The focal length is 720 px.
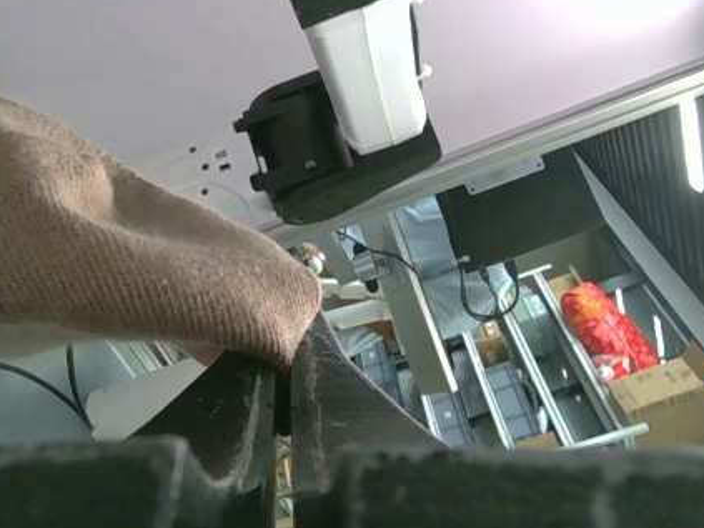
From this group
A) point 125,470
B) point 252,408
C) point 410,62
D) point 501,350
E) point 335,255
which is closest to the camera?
point 125,470

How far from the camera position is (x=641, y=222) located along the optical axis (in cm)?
504.3

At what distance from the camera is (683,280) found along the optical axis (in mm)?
4788

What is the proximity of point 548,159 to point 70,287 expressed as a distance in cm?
100.8

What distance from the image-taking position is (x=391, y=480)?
3.3 cm

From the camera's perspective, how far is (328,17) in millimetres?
297

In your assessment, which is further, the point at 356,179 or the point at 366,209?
the point at 366,209

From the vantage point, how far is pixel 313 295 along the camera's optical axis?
0.124 m

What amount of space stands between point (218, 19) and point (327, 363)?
0.732m

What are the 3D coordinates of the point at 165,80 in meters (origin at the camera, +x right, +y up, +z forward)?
(-0.214, 0.210, 0.794)

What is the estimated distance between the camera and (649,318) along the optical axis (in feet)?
15.291

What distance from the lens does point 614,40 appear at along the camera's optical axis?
0.843 metres

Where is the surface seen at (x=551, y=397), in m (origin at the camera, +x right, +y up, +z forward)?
(1.164, -0.778, 4.374)

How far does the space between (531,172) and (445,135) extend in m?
0.217

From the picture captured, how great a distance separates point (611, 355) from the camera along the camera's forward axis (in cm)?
430.5

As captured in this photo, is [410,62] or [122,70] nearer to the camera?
[410,62]

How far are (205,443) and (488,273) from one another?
1058 millimetres

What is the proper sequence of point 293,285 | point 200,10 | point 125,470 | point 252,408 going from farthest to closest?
1. point 200,10
2. point 293,285
3. point 252,408
4. point 125,470

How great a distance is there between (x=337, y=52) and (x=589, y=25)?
0.577 m

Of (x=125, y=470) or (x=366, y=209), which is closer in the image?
(x=125, y=470)

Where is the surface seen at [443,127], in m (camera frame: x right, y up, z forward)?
(0.110, 0.168, 0.881)

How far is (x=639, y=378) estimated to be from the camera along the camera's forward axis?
13.784 feet

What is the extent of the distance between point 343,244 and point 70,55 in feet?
1.802
